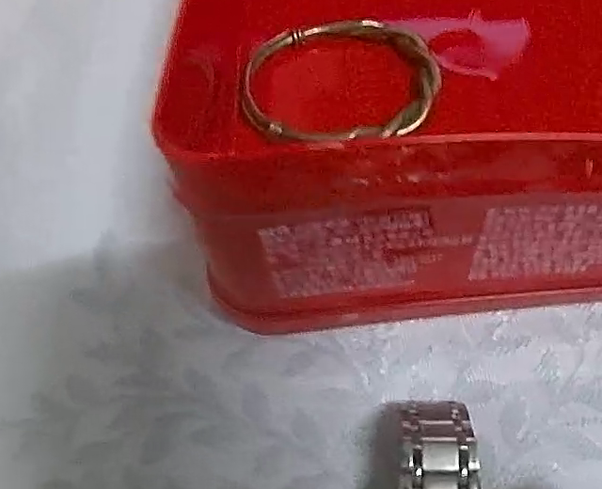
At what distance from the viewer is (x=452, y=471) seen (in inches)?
4.48

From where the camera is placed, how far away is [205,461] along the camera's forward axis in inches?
5.25

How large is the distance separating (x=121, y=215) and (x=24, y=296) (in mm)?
39

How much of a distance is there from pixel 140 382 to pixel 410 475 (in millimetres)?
75

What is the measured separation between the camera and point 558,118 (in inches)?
7.15

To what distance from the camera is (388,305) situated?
0.138 metres

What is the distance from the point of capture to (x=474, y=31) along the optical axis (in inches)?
8.27

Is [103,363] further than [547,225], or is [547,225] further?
[103,363]

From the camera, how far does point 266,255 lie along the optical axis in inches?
4.58

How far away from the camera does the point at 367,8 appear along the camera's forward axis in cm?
22.2

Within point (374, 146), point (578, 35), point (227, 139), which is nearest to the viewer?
point (374, 146)

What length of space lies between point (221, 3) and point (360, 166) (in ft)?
0.353

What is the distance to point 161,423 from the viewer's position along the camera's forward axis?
5.51 inches

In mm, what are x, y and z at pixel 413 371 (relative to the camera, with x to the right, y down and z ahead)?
(28, 32, 140)

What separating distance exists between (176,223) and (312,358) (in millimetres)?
60

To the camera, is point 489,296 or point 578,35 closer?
point 489,296

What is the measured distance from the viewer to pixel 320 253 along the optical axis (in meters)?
0.118

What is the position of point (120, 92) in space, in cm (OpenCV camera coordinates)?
(-7.0, -5.9, 20.8)

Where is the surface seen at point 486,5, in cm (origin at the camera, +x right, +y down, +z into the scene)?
(7.0, -10.4, 22.1)

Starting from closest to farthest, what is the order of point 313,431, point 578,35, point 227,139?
point 313,431 → point 227,139 → point 578,35

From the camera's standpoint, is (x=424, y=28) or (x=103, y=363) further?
(x=424, y=28)

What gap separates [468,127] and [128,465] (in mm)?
142

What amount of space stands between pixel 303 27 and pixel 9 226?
0.419 feet
